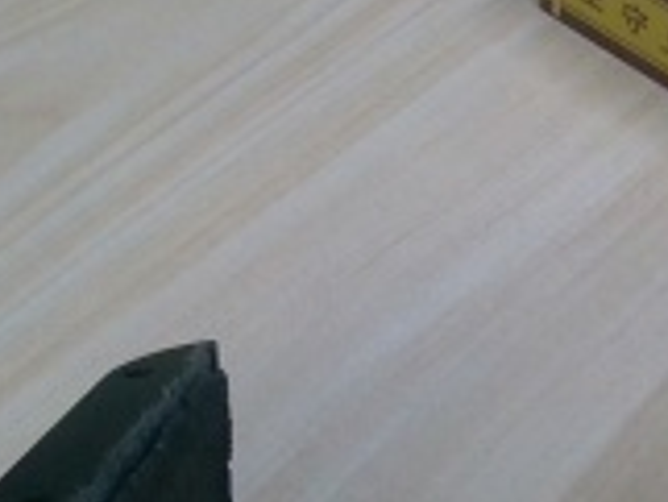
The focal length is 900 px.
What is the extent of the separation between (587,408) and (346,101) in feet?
0.291

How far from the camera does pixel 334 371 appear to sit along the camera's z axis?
0.165 metres

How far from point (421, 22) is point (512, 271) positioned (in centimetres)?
7.4

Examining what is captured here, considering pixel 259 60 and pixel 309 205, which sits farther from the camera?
pixel 259 60

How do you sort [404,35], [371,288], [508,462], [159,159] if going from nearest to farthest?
[508,462]
[371,288]
[159,159]
[404,35]

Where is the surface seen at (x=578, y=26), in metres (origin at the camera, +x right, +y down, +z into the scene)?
(0.059, -0.053, 0.215)

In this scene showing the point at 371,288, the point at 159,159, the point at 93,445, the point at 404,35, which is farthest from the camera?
the point at 404,35

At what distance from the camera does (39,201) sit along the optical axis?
192 mm

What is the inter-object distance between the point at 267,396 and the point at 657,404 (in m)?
0.071

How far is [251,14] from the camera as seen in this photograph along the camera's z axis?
0.733 ft

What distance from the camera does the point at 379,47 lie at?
0.706ft

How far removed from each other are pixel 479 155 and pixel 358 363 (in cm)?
5.7

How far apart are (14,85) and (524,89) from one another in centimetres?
11.2

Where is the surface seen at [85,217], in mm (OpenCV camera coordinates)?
(-48, -6, 189)

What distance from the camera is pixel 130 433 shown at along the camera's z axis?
0.079 meters

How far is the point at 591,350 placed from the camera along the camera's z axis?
0.538ft

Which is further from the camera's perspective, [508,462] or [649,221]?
[649,221]

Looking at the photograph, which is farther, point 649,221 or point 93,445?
point 649,221

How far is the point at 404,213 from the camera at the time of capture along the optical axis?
0.186 m

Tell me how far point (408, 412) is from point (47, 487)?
0.313 feet

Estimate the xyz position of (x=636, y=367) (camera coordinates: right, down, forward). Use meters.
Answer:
(0.057, 0.022, 0.161)

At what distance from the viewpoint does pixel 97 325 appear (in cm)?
17.3

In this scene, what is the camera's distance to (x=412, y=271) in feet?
0.581
